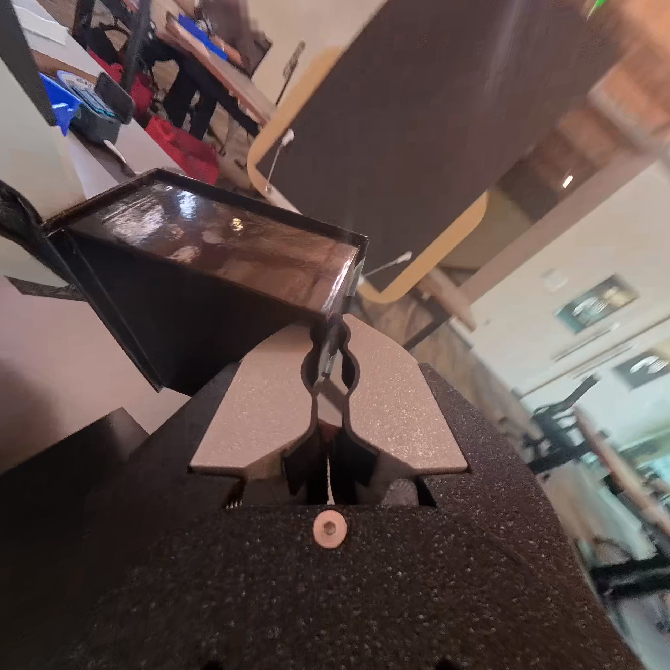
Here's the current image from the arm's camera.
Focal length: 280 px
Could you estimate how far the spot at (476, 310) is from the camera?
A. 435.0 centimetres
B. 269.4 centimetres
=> A
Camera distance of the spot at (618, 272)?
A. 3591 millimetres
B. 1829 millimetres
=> A
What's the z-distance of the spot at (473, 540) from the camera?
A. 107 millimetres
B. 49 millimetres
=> B
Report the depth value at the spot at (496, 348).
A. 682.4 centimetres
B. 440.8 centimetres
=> B
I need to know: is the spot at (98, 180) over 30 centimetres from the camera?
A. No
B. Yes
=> B
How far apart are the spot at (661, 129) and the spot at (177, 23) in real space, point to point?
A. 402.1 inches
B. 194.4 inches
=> B
